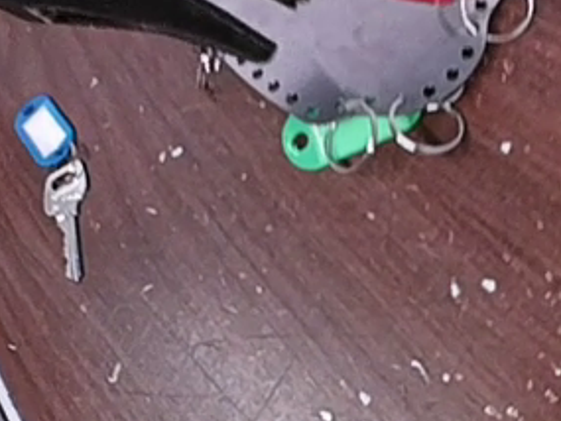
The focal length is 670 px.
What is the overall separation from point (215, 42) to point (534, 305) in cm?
10.9

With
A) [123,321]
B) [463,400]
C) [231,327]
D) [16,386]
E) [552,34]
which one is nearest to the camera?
[463,400]

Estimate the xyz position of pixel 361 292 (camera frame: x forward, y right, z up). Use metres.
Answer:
(0.197, 0.024, -0.024)

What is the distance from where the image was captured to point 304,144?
223 mm

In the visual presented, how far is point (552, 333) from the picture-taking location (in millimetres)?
165

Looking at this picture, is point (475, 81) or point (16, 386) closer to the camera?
point (475, 81)

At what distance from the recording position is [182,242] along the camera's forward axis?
0.237 m

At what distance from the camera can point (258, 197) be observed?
0.743ft

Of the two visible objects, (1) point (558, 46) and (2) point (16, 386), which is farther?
(2) point (16, 386)

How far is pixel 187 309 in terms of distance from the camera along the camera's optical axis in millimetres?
227

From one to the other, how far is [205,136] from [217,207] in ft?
0.099

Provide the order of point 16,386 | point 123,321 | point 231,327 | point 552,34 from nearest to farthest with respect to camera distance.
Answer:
point 552,34 → point 231,327 → point 123,321 → point 16,386

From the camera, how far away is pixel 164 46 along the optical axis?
276 millimetres

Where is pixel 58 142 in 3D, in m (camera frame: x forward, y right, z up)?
(0.288, -0.100, 0.031)

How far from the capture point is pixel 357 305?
196 millimetres

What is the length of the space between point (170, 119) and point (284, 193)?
66 mm

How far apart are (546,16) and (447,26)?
32mm

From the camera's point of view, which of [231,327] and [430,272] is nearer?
[430,272]

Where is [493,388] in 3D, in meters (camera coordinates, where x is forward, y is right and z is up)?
(0.169, 0.056, -0.048)

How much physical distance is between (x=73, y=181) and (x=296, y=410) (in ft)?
0.467

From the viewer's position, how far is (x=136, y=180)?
0.847 feet

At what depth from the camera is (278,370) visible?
20.2 cm
